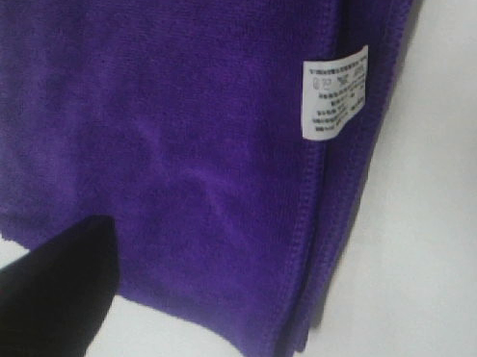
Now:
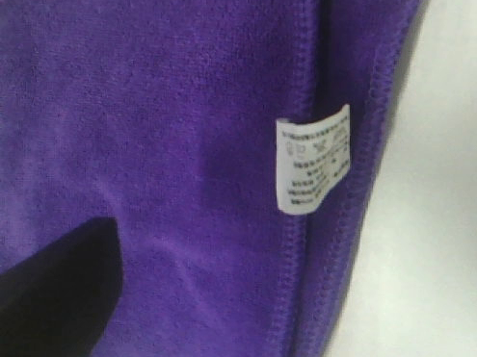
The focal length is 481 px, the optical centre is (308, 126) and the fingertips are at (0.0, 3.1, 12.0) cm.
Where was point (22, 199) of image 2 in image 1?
[63, 138]
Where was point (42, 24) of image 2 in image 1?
out of view
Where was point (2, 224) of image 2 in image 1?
[41, 163]
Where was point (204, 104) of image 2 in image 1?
[239, 49]
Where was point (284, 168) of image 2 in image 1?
[310, 101]
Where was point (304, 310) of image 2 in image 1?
[320, 228]
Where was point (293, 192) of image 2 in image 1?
[317, 121]
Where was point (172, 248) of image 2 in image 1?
[204, 178]
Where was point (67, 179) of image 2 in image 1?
[109, 119]
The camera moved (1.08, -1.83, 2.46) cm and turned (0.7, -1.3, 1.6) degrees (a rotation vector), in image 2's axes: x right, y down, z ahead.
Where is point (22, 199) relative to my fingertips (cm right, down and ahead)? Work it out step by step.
Same point in image 1: (63, 138)
Lens distortion: small
With the camera's turn undone = (63, 138) rotated by (-0.7, 1.3, -1.6) degrees = (77, 150)
Parallax in x = 77 - 22 = 55 px
Pixels from centre = 77 - 308 = -231 px
Depth = (focal length * move right - pixels from centre * move ahead) / parallax = (481 * 1.08 - (-231) * 2.46) / 55 = (519.48 - (-568.26)) / 55 = 1087.74 / 55 = 19.8 cm
Right of the camera: about -11.6 cm
Down from the camera: about 3.0 cm
Offset = (right, down, depth) - fingertips = (-11.6, 3.0, 19.8) - (0.0, 3.1, 12.0) = (-11.6, -0.1, 7.8) cm
Between the fingers? no
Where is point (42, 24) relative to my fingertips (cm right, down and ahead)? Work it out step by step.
Same point in image 1: out of view, so can't triangulate
Estimated depth: about 17.3 cm
Right of the camera: about -9.4 cm
Down from the camera: about -3.6 cm
Offset = (right, down, depth) - fingertips = (-9.4, -3.6, 17.3) - (0.0, 3.1, 12.0) = (-9.4, -6.7, 5.3) cm
Between the fingers? no
